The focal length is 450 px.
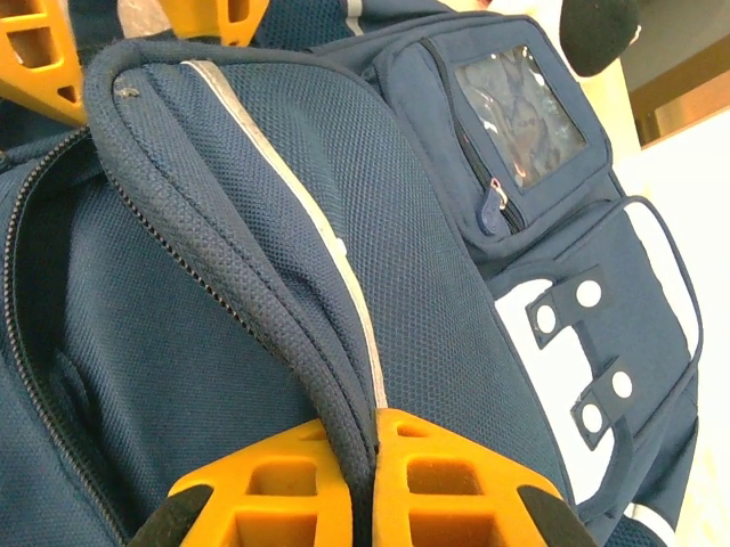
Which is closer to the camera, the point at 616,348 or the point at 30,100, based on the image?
the point at 30,100

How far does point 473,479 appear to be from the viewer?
67mm

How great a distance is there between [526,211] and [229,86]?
174 millimetres

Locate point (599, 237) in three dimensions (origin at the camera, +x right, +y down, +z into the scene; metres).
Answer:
(0.143, -0.020, 0.270)

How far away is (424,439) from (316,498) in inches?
0.94

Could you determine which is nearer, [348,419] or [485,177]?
[348,419]

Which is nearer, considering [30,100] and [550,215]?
[30,100]

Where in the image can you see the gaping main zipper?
(29, 228)

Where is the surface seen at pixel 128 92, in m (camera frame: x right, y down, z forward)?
(-0.045, -0.034, 0.086)

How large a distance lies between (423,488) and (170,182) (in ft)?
0.215

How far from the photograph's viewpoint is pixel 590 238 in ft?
0.865

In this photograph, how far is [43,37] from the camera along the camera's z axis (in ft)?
0.389

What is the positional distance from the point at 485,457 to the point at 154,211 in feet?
0.214

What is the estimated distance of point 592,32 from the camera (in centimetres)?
40.1

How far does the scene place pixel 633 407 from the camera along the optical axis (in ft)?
0.812

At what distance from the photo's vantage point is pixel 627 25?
1.331 ft

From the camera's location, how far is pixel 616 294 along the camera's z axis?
0.856 ft

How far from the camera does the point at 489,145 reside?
0.231 metres
